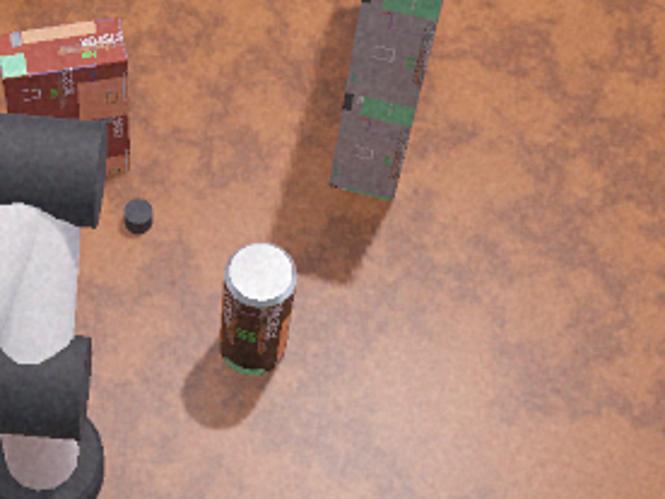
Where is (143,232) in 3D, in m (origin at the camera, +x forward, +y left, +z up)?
(1.413, 0.154, 0.014)

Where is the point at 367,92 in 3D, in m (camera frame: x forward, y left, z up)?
(1.314, -0.026, 0.118)

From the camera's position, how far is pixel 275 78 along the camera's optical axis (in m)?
1.50

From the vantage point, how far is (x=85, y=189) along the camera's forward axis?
1096mm

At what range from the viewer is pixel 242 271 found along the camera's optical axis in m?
1.26

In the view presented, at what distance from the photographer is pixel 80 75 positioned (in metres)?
1.29

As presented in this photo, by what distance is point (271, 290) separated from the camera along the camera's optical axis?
1.25 meters

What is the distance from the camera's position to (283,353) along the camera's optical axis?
1.36 metres

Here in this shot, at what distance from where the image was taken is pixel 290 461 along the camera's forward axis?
1338mm

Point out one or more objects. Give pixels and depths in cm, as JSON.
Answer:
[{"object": "can", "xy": [256, 307], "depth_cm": 125.2}]

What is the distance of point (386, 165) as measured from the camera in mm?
1400
